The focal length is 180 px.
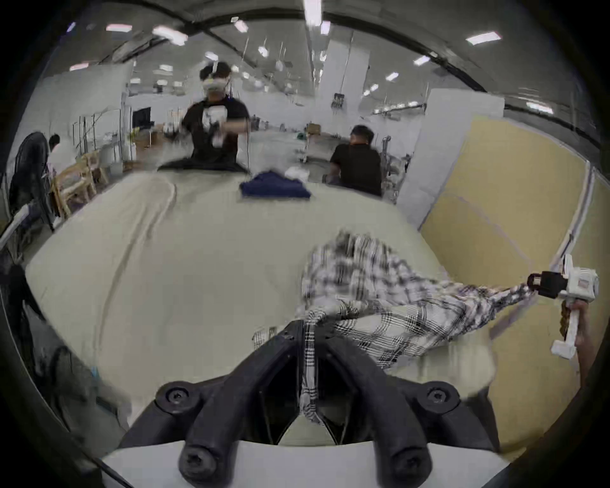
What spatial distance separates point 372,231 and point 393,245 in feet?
0.36

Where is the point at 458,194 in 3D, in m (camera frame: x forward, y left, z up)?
(0.901, -1.039, 0.336)

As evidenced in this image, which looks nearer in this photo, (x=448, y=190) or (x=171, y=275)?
(x=171, y=275)

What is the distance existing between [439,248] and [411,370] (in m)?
1.08

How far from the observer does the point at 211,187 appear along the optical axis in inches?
32.52

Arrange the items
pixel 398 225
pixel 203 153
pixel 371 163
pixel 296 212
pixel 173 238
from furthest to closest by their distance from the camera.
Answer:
pixel 371 163
pixel 203 153
pixel 398 225
pixel 296 212
pixel 173 238

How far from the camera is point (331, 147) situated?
3.82m

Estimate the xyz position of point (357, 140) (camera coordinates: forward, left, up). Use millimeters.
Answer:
(1353, -448, 896)

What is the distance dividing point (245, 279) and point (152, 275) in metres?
0.26

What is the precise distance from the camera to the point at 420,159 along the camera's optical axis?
5.300 ft

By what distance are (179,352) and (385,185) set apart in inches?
168.43

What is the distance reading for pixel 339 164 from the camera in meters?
1.42

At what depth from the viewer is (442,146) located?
4.227 feet

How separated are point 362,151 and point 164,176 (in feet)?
4.94

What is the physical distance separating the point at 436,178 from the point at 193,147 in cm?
221.3

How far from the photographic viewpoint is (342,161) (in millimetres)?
1377

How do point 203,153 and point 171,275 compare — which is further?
point 203,153

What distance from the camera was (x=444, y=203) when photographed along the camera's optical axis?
40.45 inches

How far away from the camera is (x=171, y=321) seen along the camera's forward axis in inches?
11.03

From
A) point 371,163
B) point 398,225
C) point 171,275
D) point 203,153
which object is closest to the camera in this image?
point 171,275

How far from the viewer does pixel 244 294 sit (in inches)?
15.22

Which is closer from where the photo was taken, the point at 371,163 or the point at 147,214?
the point at 147,214

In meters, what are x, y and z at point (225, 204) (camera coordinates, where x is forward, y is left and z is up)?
(0.705, 0.339, 0.170)
